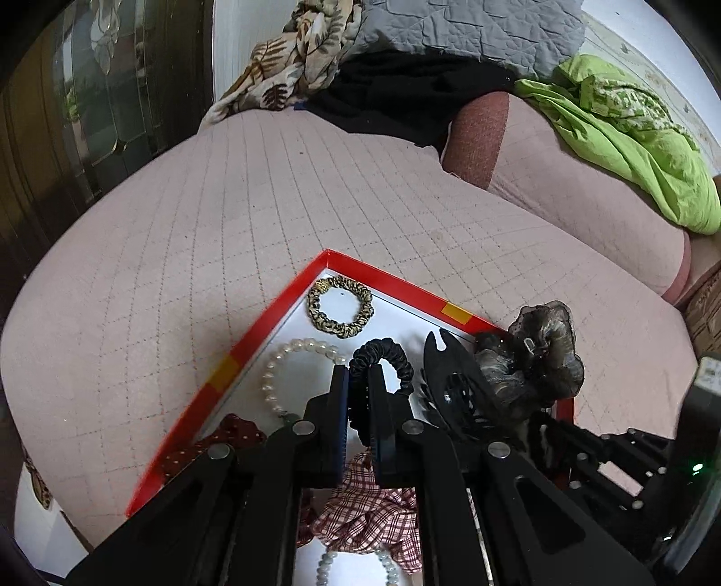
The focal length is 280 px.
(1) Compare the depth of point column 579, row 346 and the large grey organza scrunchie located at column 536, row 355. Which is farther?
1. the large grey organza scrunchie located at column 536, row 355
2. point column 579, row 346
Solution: 2
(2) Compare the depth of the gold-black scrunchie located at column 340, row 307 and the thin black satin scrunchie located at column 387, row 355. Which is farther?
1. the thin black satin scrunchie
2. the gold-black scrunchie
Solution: 2
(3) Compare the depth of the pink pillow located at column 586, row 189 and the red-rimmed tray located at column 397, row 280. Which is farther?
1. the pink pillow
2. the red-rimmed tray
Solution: 1
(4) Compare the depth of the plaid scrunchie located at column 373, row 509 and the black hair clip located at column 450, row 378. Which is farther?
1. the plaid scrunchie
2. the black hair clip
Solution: 2
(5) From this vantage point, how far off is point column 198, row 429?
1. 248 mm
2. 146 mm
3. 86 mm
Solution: 2
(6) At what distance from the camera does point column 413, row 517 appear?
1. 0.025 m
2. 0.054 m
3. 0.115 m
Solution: 3
